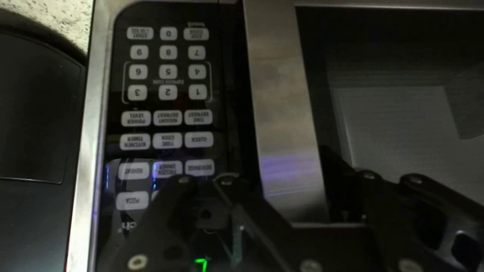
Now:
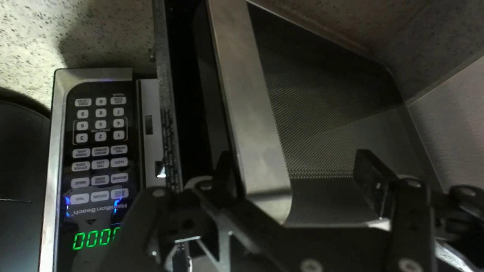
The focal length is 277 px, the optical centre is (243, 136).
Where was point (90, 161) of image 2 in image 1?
[150, 134]
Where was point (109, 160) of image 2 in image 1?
[181, 134]
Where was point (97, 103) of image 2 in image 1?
[163, 36]
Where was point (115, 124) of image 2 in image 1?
[191, 74]
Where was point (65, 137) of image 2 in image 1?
[110, 89]
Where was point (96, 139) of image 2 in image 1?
[162, 96]
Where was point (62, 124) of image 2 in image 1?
[106, 67]
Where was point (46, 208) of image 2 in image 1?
[75, 213]
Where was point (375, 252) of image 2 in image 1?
on the gripper
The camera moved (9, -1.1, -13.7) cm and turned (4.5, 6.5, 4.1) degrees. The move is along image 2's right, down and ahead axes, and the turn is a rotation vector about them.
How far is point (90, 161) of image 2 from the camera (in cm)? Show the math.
Same point in image 1: (150, 134)
Lens distortion: small
Corrected for the turn = (150, 134) rotated by (-4.5, -6.5, -4.1) degrees = (114, 164)
Disparity in x = 114 - 90 = 24 px
Pixels from centre = 114 - 243 = -129 px
Depth = (focal length * move right - pixels from centre * move ahead) / disparity = (277 * 9 - (-129) * (-13.7)) / 24 = (2493 - 1767.3) / 24 = 725.7 / 24 = 30.2 cm
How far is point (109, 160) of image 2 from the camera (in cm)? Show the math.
Same point in image 1: (181, 134)
Lens distortion: small
Corrected for the turn = (181, 134) rotated by (-4.5, -6.5, -4.1) degrees = (148, 162)
Disparity in x = 148 - 109 = 39 px
Pixels from centre = 148 - 243 = -95 px
Depth = (focal length * move right - pixels from centre * move ahead) / disparity = (277 * 9 - (-95) * (-13.7)) / 39 = (2493 - 1301.5) / 39 = 1191.5 / 39 = 30.6 cm
